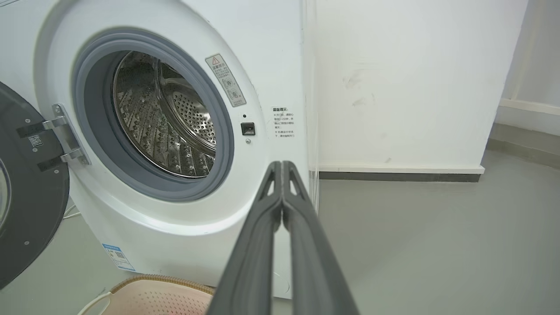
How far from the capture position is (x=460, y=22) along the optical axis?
2.239ft

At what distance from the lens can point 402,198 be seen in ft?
2.841

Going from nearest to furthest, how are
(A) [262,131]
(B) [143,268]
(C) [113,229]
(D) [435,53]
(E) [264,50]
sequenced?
(E) [264,50] < (A) [262,131] < (C) [113,229] < (B) [143,268] < (D) [435,53]

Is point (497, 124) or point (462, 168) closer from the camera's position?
point (462, 168)

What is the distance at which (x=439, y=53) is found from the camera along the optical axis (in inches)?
28.88

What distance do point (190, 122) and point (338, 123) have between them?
602 millimetres

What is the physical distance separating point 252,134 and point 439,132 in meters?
0.836

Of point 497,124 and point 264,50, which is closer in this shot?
point 264,50

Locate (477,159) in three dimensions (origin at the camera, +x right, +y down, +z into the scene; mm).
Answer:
(815, 19, 852)

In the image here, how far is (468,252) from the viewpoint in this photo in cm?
62.2

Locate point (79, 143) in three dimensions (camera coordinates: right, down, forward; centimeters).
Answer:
(-43.9, -2.6, 46.2)

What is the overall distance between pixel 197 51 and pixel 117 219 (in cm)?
47.5

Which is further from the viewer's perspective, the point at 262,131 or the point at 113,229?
the point at 113,229

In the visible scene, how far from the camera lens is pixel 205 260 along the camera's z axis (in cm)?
53.5

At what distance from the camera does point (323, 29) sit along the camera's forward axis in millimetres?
787

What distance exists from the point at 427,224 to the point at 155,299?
0.858 metres

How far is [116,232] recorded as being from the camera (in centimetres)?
56.2

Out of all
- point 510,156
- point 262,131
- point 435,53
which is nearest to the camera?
point 262,131

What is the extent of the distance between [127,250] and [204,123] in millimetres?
473

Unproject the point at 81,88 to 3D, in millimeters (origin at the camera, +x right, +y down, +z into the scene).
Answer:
(-376, -128, 397)

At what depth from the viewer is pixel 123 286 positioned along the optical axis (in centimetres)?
48.3

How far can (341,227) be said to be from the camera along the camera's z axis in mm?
773

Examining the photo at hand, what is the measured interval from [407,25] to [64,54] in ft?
3.091
